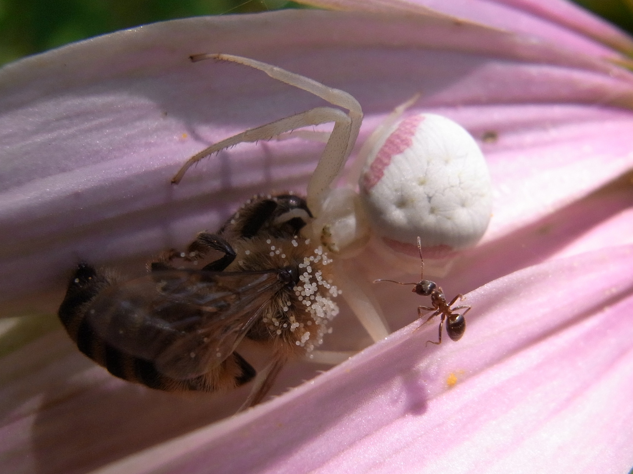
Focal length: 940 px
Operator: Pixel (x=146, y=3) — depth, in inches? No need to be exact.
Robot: 2 in
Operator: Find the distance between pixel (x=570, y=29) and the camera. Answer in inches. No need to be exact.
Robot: 2 in
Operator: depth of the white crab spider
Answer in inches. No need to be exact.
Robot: 2 in
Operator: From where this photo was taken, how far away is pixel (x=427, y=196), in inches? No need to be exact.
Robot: 2 in
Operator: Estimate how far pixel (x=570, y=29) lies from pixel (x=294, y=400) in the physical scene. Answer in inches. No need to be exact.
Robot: 1 in
